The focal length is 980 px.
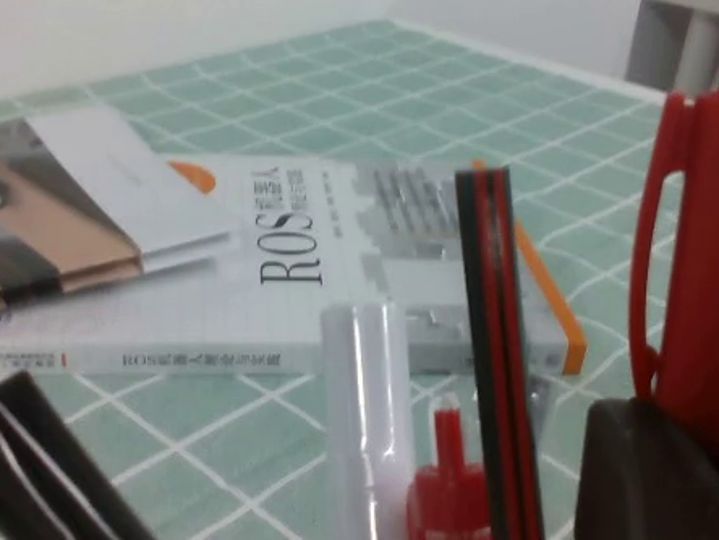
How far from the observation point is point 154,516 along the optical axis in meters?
0.309

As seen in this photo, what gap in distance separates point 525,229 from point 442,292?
101mm

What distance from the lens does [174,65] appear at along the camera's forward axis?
2.241 feet

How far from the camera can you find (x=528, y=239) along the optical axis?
1.526 feet

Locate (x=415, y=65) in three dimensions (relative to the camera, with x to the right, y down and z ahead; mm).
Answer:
(41, -152, 730)

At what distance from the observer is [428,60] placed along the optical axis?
746mm

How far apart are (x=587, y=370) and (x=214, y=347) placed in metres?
0.148

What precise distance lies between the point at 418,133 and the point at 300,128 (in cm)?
7.3

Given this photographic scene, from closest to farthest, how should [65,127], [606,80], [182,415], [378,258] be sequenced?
[182,415] < [378,258] < [65,127] < [606,80]

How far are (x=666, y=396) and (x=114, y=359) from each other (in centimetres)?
28.9

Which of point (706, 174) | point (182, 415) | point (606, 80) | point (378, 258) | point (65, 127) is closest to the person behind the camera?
point (706, 174)

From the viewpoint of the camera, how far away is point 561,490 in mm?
335

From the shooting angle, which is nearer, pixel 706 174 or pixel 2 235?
pixel 706 174

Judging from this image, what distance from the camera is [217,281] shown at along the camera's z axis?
40.7 cm

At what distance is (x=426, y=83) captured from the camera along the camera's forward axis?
69.6 cm

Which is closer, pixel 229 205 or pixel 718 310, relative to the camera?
pixel 718 310

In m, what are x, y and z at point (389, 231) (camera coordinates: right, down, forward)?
(0.014, -0.018, 0.460)

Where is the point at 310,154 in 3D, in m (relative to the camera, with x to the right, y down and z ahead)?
(-0.029, -0.067, 0.565)

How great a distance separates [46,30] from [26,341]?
0.995 feet

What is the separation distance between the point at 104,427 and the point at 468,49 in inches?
20.62

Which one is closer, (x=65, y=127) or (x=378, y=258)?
(x=378, y=258)

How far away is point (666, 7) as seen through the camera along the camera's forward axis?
1114mm

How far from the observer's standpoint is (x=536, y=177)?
55.8cm
